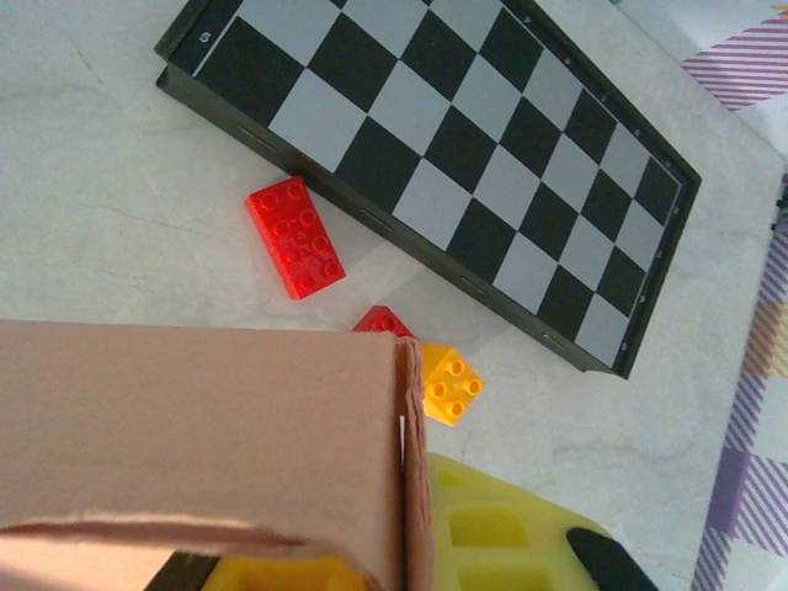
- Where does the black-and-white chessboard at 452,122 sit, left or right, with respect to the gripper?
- Right.
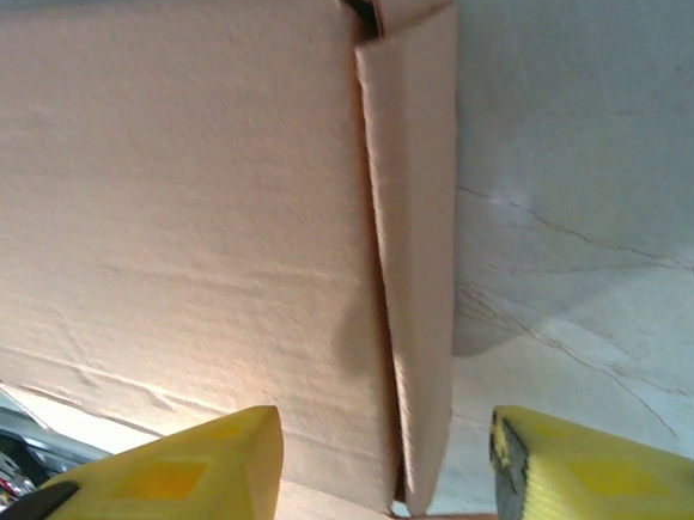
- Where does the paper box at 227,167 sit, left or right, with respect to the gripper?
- Left.
